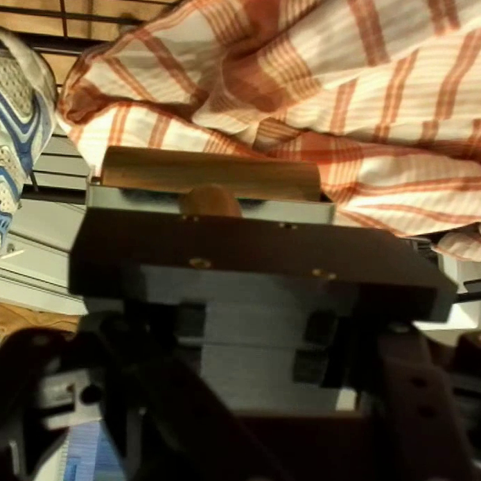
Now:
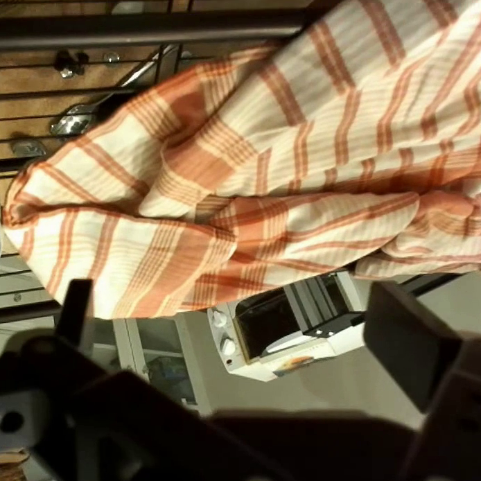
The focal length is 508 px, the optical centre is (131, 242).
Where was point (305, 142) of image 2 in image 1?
[403, 83]
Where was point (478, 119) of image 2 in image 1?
out of view
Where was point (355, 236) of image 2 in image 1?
[437, 206]
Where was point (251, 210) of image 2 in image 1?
[319, 149]
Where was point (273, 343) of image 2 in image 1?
hidden
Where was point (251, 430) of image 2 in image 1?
on the gripper
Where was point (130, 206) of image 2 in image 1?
[187, 113]
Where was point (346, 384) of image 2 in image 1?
hidden
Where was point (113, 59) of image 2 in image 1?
out of view
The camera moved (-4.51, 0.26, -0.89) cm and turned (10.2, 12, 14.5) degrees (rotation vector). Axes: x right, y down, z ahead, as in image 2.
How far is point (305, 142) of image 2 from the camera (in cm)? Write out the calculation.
Same point in image 1: (403, 83)
Lens distortion: small
Without the rotation = (403, 83) rotated by (-10.2, -12, -14.5) degrees = (239, 143)
Shift in x = 239 - 305 = -66 px
Pixels from centre = 239 - 131 = 108 px
Depth = (focal length * move right - pixels from centre * move ahead) / shift = (508 * (-4.51) - 108 * (-0.89)) / (-66) = (-2291.08 - (-96.12)) / (-66) = -2194.96 / (-66) = 33.3 cm
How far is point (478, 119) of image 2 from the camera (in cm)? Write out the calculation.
Same point in image 1: out of view, so can't triangulate
Estimated depth ~ 33.2 cm
